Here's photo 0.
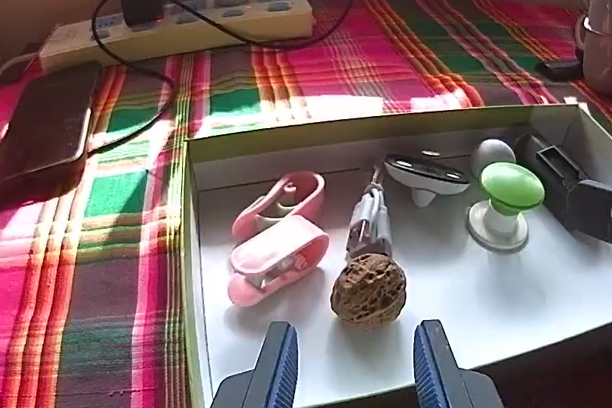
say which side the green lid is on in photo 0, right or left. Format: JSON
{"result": "right"}
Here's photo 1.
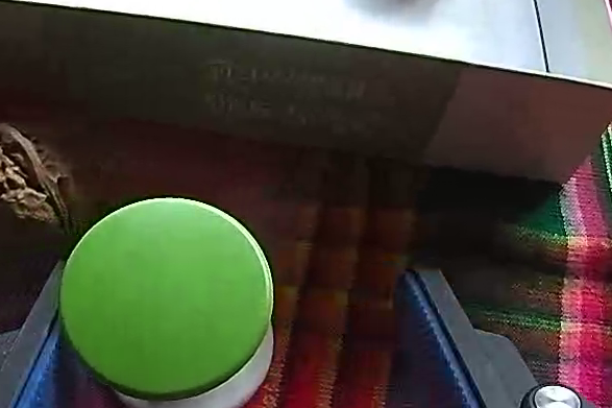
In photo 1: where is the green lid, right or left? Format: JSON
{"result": "left"}
